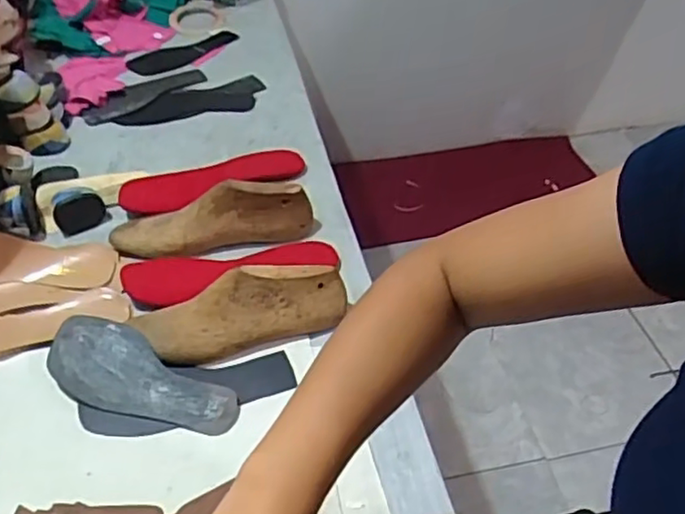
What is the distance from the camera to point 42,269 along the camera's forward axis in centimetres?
77.0

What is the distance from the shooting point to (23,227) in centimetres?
81.6

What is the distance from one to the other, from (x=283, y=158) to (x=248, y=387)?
0.39 meters

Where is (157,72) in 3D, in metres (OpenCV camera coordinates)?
(-0.322, -0.321, 1.137)

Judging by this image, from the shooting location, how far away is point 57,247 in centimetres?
80.5

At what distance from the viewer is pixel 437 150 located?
7.505 feet

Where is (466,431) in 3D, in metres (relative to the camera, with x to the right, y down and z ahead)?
(0.280, 0.394, 1.475)

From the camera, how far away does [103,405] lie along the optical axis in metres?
0.64

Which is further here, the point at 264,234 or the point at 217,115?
the point at 217,115

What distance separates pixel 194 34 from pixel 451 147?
1.27 m

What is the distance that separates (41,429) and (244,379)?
196 mm

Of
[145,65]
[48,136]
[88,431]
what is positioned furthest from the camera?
[145,65]

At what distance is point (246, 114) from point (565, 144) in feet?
5.44

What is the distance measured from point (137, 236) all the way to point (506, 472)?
1.00m

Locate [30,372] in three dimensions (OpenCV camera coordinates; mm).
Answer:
(-318, 117, 667)

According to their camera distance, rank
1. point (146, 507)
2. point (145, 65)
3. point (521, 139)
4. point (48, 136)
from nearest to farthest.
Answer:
point (146, 507), point (48, 136), point (145, 65), point (521, 139)

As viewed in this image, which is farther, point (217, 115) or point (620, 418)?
point (620, 418)

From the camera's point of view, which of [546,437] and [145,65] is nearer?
[145,65]

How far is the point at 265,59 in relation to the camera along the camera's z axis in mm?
1173

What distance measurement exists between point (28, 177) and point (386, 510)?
0.62 metres

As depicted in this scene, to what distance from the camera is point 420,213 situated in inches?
80.87

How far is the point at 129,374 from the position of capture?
0.65 meters

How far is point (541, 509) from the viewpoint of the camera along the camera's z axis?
4.542ft
